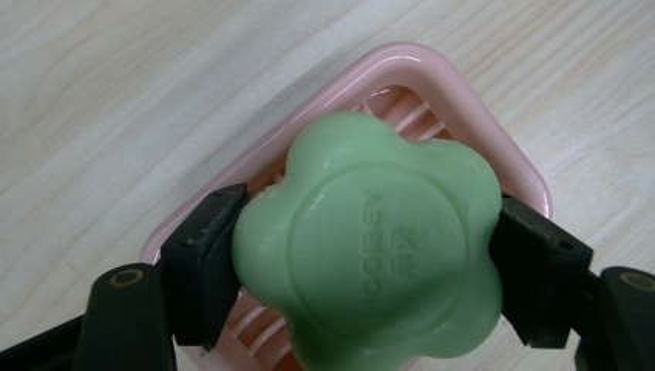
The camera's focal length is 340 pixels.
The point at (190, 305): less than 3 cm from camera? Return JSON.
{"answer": false}
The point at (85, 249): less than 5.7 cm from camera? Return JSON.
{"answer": false}
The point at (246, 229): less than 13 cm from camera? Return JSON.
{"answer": true}
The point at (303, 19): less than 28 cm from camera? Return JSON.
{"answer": true}
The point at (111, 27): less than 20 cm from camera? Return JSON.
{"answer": true}
